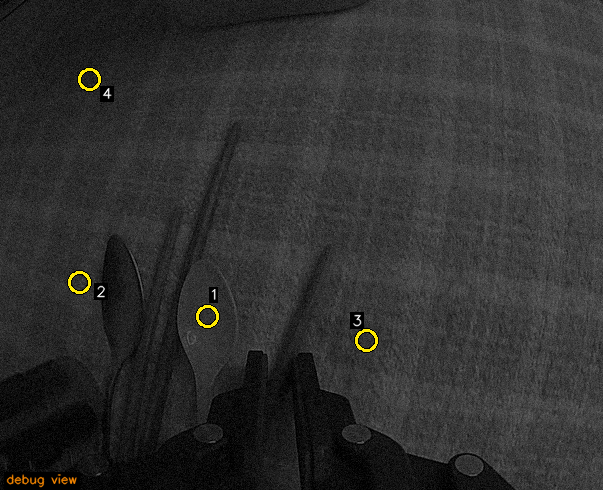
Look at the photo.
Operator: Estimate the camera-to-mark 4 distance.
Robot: The depth is 0.196 m.
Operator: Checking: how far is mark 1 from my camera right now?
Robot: Its depth is about 0.134 m.
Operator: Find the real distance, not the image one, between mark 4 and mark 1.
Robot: I'd say 0.182 m.
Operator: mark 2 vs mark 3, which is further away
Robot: It's mark 2.
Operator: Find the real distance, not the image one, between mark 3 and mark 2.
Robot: It comes to 0.138 m.
